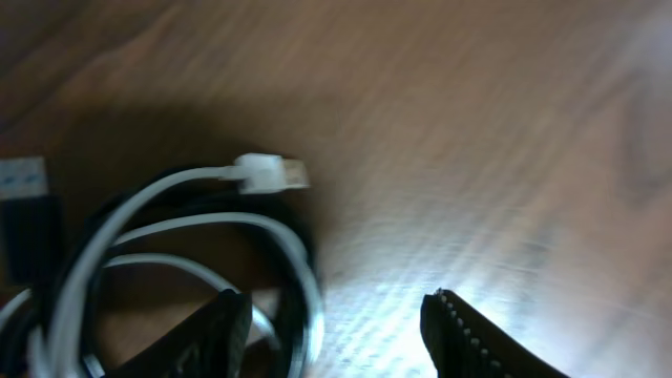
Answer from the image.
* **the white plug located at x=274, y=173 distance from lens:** 13.3 centimeters
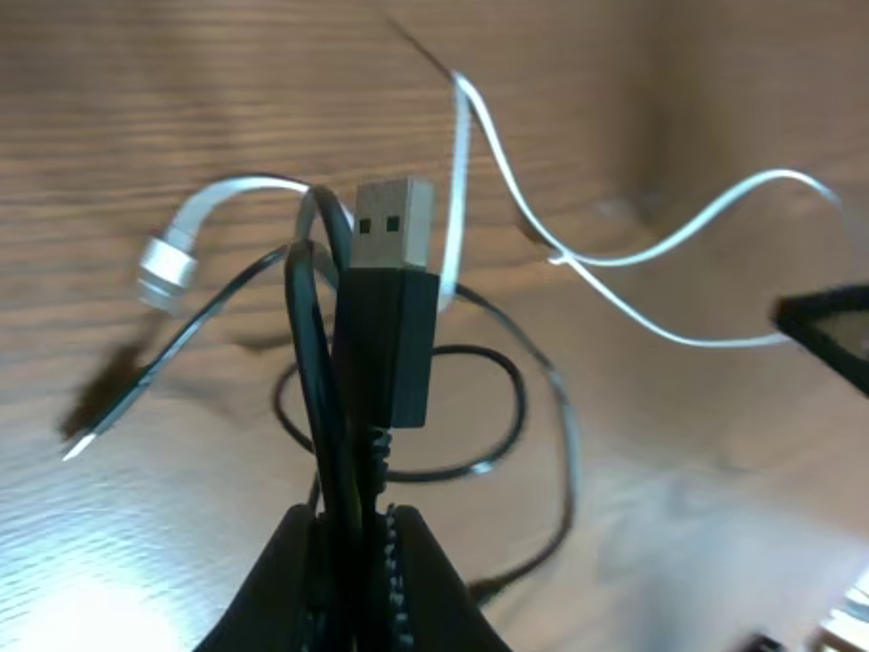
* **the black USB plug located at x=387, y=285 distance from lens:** 9.1 centimeters
